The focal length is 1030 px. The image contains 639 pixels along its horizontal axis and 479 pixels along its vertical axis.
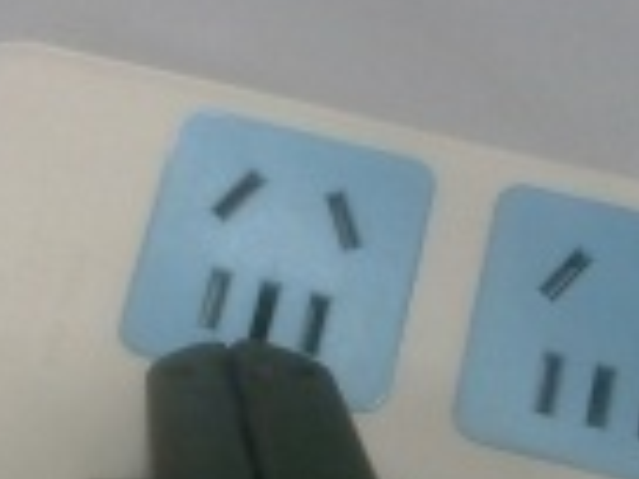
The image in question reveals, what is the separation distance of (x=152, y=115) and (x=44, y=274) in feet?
0.085

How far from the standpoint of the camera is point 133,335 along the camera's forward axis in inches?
4.93

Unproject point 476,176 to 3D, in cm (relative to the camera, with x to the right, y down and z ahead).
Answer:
(1.9, -0.8, 13.8)

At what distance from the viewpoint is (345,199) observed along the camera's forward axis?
0.135 meters

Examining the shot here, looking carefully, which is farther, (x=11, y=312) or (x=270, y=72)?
(x=270, y=72)

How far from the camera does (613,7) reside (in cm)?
18.5

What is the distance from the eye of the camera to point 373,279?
13.2cm

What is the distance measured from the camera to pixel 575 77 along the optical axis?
0.180m

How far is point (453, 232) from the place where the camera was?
13.5 centimetres

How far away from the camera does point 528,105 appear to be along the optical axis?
17.7 centimetres

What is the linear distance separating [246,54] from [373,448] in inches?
3.00

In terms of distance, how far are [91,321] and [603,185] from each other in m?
0.068

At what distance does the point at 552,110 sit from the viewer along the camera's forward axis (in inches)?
6.98

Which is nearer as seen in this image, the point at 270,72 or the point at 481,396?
the point at 481,396

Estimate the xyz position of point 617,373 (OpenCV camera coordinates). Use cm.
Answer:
(3.6, 1.7, 13.2)

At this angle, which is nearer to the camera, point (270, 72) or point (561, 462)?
point (561, 462)

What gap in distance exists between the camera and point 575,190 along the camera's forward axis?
139mm

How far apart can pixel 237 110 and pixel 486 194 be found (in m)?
0.034

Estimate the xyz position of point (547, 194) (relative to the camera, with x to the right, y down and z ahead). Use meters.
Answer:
(0.028, -0.005, 0.139)

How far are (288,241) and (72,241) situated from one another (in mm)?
27

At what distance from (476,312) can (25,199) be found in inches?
2.31
